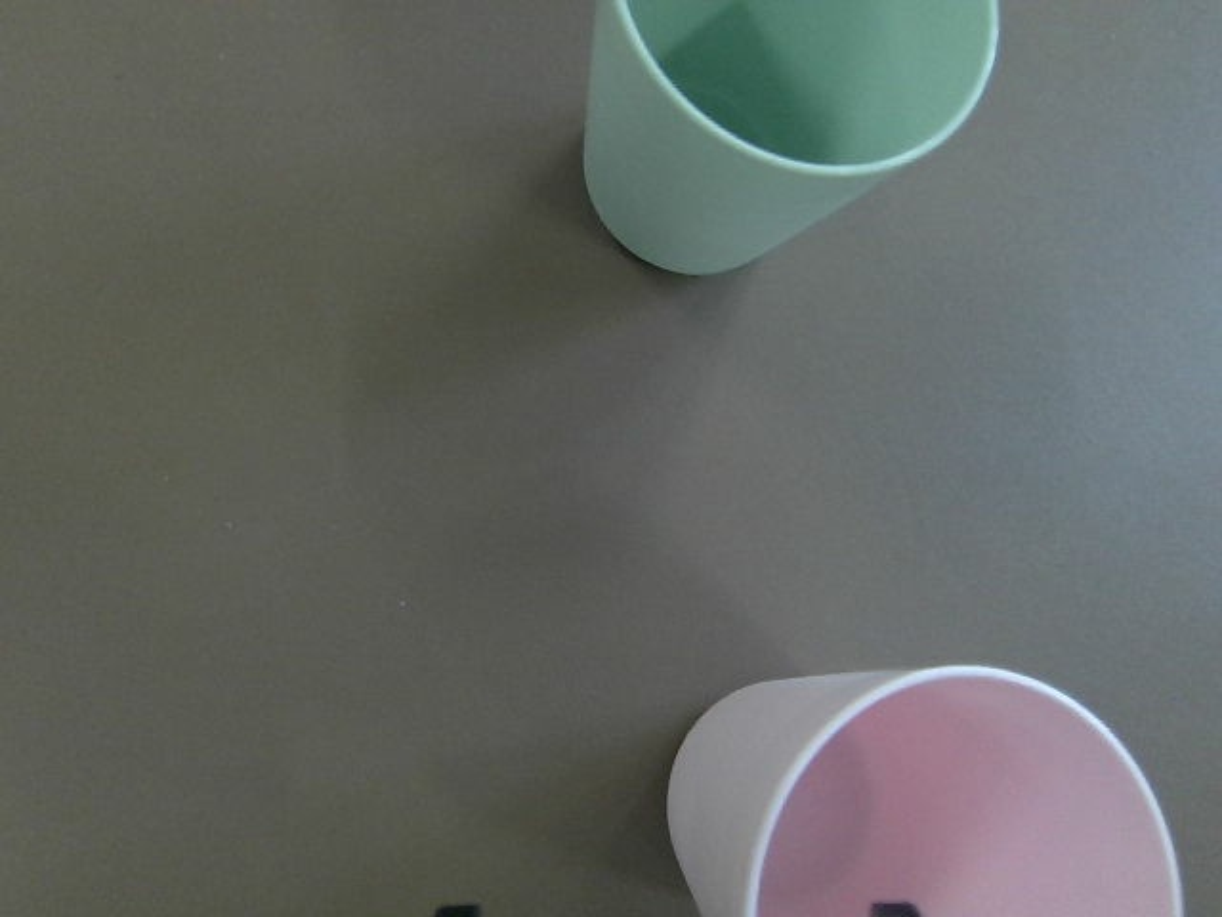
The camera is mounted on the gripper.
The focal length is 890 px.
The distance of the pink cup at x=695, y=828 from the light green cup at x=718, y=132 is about 137 mm.
